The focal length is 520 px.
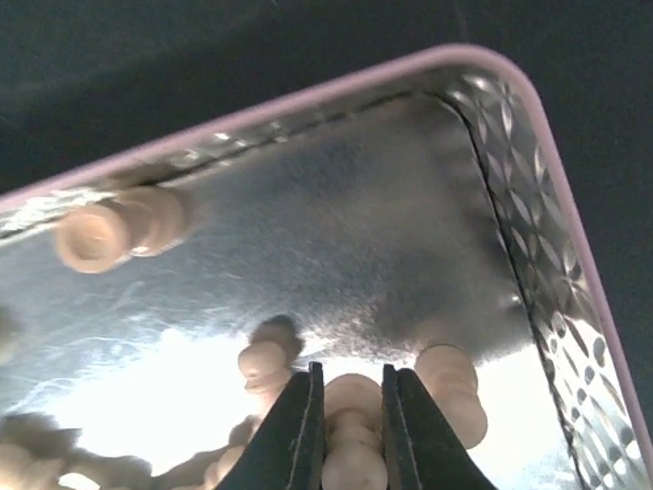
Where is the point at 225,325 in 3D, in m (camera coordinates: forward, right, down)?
(0.131, -0.025, 0.020)

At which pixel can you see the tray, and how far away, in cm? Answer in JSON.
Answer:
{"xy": [541, 231], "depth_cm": 9.7}

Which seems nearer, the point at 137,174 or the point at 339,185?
the point at 137,174

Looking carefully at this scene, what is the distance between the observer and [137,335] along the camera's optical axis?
13.2cm

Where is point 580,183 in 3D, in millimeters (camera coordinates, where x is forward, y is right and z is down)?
(126, 63, -15)

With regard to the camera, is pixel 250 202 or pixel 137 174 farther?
pixel 250 202

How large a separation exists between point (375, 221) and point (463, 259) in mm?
24

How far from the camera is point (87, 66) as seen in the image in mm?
126

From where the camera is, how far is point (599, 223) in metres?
0.127

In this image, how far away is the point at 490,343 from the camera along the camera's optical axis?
12.9 cm

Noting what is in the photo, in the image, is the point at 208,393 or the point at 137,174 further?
the point at 208,393

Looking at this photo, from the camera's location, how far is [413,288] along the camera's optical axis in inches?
5.05

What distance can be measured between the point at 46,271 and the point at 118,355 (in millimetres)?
28

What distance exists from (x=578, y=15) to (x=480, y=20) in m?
0.024

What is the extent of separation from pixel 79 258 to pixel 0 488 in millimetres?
70

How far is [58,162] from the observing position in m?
0.129

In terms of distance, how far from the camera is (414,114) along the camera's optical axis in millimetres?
122

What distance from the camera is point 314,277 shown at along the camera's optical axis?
0.129 metres
